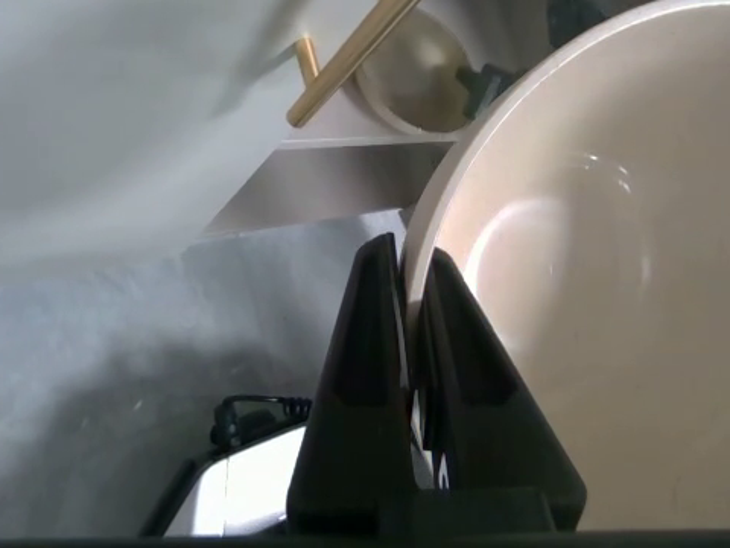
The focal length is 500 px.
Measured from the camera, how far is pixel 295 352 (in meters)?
0.84

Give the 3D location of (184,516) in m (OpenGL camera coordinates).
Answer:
(-0.181, -0.243, -0.491)

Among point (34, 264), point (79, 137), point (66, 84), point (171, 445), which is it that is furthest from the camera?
point (171, 445)

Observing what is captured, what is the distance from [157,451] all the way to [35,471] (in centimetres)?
14.5

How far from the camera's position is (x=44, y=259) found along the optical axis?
1.523ft

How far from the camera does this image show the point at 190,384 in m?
0.74

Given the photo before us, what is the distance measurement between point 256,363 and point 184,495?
1.018 feet

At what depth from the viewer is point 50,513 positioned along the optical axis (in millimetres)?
621

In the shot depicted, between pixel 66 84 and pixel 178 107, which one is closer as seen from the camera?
pixel 66 84

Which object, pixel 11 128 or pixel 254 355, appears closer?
pixel 11 128

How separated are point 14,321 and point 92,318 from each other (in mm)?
89

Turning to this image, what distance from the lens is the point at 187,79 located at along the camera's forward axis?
22.9cm

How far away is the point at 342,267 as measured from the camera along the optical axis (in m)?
0.92

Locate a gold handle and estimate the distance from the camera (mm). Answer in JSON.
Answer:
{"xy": [344, 61], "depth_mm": 227}

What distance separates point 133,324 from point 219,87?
563 millimetres

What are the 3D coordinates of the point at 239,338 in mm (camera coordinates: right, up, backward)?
(-201, -104, -793)

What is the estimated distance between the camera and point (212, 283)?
0.79 m

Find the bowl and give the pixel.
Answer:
[628, 261]

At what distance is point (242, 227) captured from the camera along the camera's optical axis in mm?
691
